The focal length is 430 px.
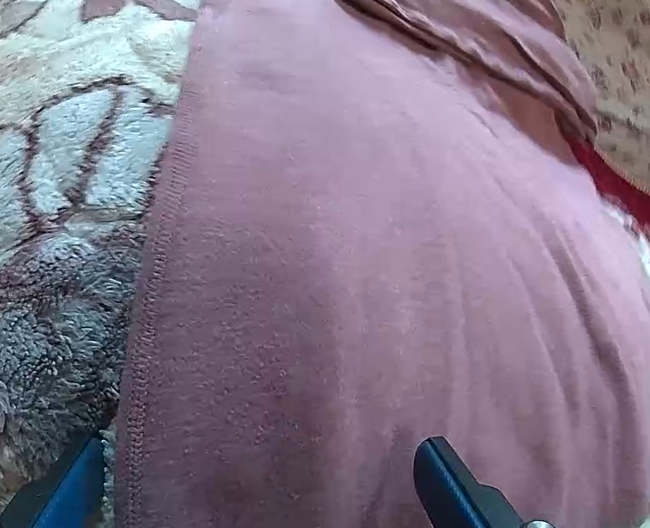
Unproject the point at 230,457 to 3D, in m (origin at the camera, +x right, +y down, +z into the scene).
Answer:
(-0.021, 0.045, 0.093)

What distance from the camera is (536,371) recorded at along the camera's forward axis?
15.9cm

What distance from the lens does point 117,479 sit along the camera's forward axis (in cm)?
8.0

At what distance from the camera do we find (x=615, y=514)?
158 mm

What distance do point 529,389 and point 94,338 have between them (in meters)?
0.155

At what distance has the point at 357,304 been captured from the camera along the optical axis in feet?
0.397

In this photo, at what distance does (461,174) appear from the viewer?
0.199 meters

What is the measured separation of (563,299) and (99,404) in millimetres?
204

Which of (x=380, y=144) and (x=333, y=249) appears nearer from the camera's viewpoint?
(x=333, y=249)

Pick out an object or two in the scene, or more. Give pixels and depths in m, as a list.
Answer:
- mauve garment (378,266): 0.132 m

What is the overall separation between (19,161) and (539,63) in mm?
400

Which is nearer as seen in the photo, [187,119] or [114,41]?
[187,119]

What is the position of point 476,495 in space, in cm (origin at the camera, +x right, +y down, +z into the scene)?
(3.5, 4.9, 8.2)

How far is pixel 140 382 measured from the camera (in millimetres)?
90

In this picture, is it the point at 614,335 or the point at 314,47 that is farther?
the point at 614,335

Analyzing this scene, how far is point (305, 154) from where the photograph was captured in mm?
135

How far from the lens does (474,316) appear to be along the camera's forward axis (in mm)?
153

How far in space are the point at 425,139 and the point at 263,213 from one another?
0.376ft
